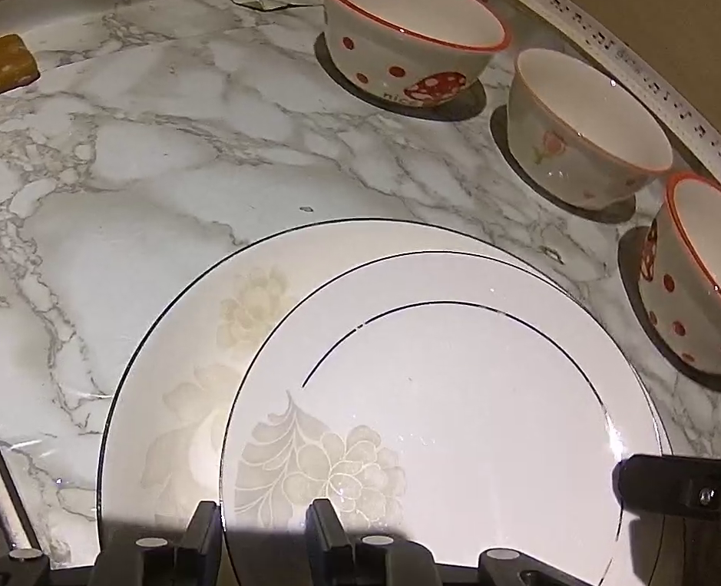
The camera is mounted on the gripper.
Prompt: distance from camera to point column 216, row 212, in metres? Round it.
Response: The depth is 0.26 metres.

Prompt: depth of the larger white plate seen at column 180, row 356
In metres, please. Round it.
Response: About 0.16 metres from the camera.

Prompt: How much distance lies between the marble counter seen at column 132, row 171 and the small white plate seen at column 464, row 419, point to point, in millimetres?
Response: Just about 193 millimetres.

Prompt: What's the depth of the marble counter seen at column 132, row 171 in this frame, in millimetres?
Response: Estimated at 261 millimetres.

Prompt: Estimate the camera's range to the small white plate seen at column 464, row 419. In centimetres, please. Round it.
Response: Maybe 18 centimetres.

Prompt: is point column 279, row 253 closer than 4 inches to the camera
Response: Nope

